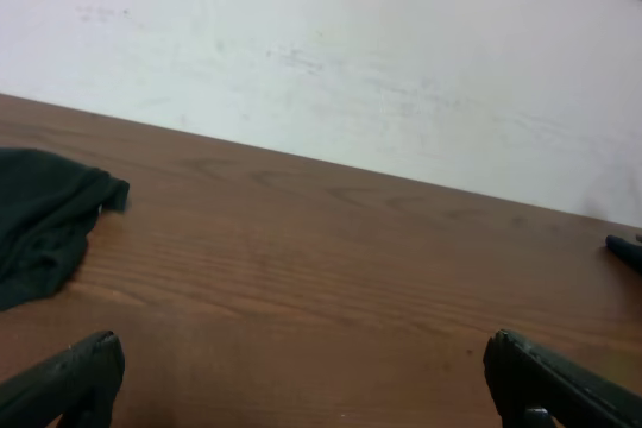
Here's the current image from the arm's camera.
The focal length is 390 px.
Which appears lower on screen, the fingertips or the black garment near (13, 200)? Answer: the fingertips
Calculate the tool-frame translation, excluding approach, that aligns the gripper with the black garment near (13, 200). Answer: 9.5 in left; 2.2 in down
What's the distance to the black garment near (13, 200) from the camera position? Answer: 12.4 in
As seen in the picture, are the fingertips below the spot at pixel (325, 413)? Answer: no
